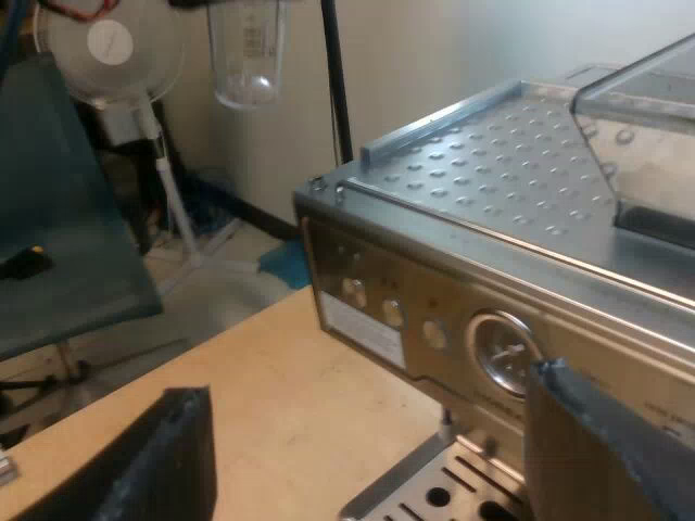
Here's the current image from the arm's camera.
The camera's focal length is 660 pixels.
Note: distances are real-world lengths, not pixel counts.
Q: distance between point column 471, row 220 and point column 375, row 105? Reply in plain English.
A: About 1.4 meters, straight-line.
Q: distance between point column 359, row 89 and point column 507, row 359? Reply in plain English.
A: About 1.5 meters, straight-line.
Q: distance between point column 60, row 319 and point column 38, row 176? Reply in plain English.
A: About 0.4 meters, straight-line.
Q: Need to know if point column 375, row 105 is further from the camera than point column 60, row 319. (Y/N)
A: Y
Q: Say whether point column 507, row 359 sits closer to the lens than point column 359, row 89 does. (Y/N)
A: Y
Q: What's the range from the camera to point column 471, row 220? Reply in plain English.
A: Point column 471, row 220 sits about 0.3 meters away.
